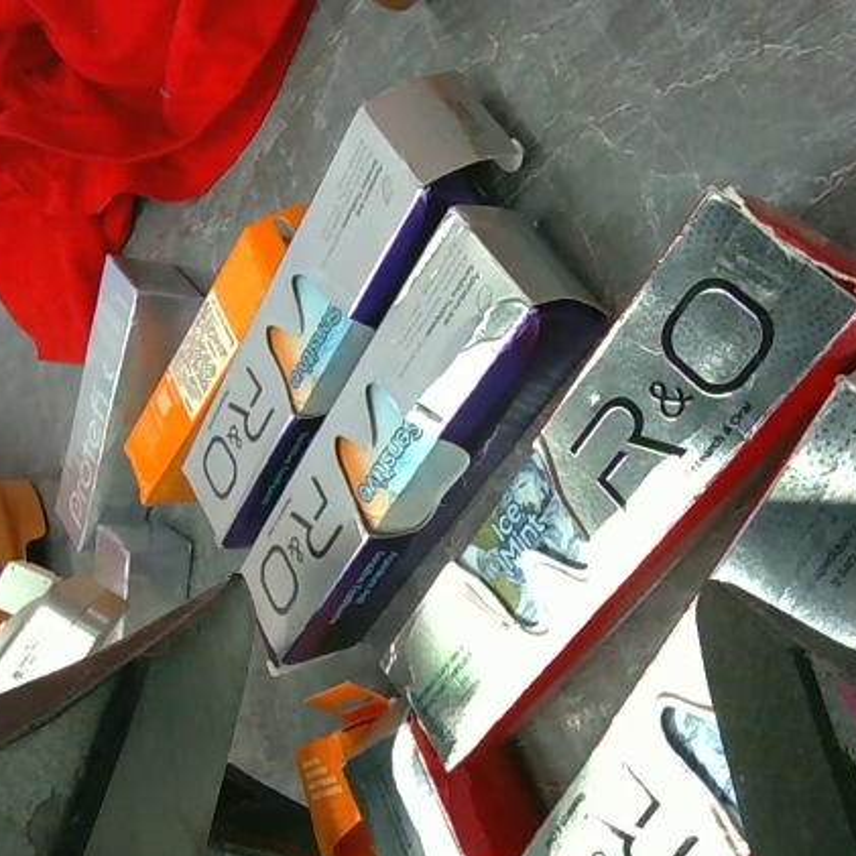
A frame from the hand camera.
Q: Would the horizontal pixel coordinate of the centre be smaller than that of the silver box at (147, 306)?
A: no
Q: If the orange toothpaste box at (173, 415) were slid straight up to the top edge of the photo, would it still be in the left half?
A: yes
